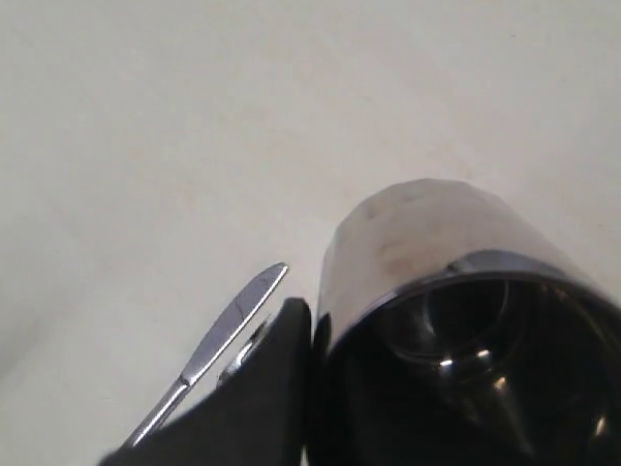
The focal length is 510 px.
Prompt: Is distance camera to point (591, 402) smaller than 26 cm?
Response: yes

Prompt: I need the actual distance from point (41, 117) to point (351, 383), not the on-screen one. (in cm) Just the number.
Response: 41.4

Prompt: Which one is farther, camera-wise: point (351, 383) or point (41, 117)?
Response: point (41, 117)

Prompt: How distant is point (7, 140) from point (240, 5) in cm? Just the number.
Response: 21.7

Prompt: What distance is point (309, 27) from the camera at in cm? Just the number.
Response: 40.4

